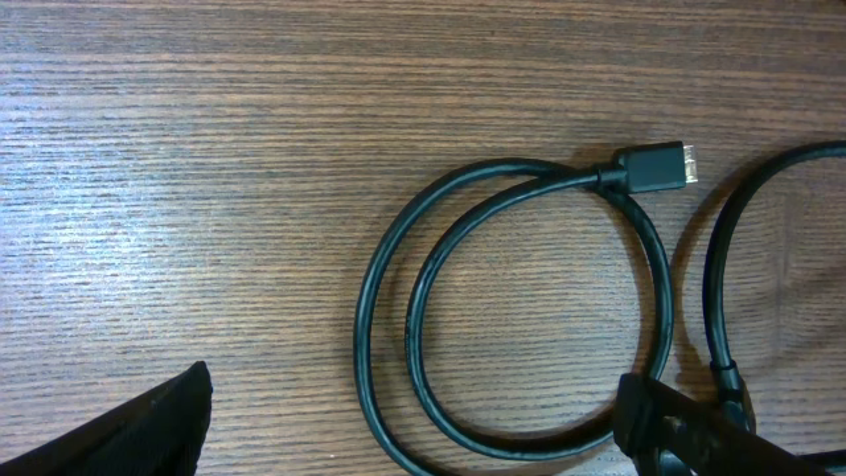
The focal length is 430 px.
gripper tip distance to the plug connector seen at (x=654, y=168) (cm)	10.5
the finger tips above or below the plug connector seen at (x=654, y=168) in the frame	below
